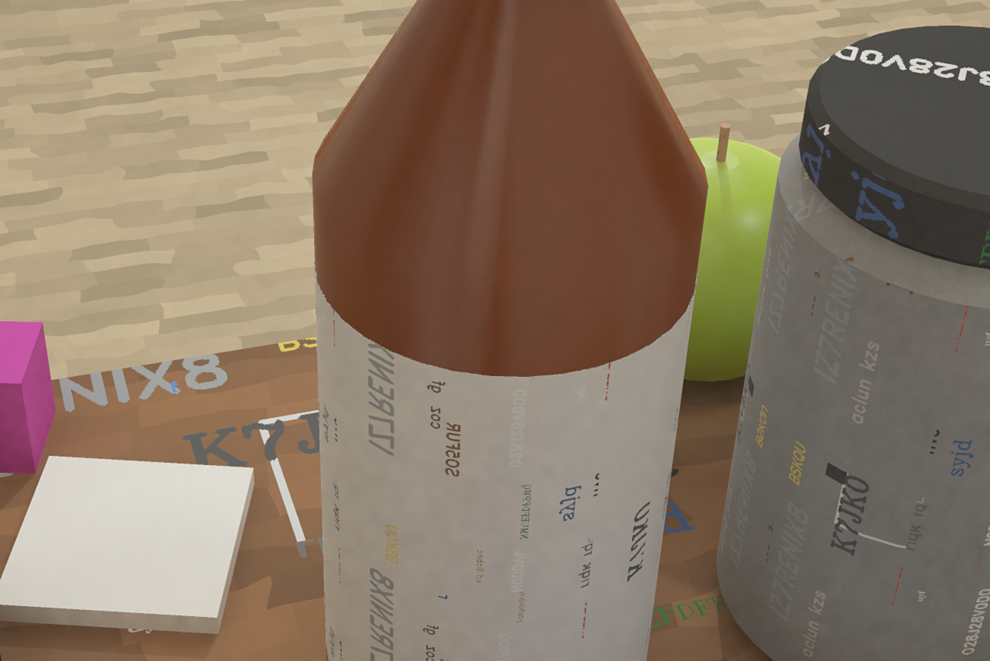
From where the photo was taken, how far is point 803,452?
342 millimetres

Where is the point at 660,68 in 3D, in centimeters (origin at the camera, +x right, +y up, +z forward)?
(23.3, 36.8, 238.4)

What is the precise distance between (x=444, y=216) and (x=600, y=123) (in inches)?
1.14

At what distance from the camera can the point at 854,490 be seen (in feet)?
1.105

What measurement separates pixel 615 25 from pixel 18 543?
0.672ft

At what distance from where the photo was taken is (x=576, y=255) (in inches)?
10.65

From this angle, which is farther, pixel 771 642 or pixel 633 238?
pixel 771 642

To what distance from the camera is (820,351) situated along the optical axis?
1.075 feet

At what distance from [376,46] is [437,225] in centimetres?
217.5

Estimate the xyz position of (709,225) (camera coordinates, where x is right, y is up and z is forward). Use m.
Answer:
(0.054, 0.026, 0.426)

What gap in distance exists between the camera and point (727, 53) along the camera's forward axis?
2.429m

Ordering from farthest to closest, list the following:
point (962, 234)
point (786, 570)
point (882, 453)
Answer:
point (786, 570)
point (882, 453)
point (962, 234)

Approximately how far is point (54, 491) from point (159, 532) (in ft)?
0.100

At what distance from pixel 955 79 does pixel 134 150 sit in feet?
6.264

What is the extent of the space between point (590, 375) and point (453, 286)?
30mm

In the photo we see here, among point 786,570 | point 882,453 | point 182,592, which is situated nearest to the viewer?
point 882,453

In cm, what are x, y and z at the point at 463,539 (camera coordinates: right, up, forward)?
(-0.6, -3.7, 30.3)

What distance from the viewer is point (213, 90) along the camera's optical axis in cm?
228.3

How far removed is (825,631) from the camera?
1.182ft

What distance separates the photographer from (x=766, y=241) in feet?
1.401

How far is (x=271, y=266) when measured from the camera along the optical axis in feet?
6.411

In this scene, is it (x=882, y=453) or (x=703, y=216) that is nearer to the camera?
(x=703, y=216)
